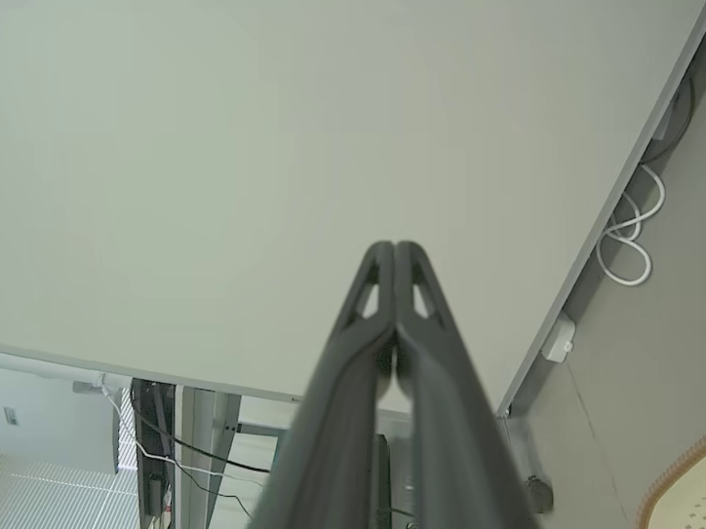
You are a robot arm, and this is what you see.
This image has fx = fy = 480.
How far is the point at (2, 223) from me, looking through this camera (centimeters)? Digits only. 81.7
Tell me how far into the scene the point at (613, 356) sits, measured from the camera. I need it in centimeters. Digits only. 78.7
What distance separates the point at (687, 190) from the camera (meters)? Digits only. 0.666
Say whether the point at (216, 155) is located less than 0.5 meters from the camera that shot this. no
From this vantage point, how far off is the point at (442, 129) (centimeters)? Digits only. 69.3
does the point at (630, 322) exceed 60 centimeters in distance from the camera yes
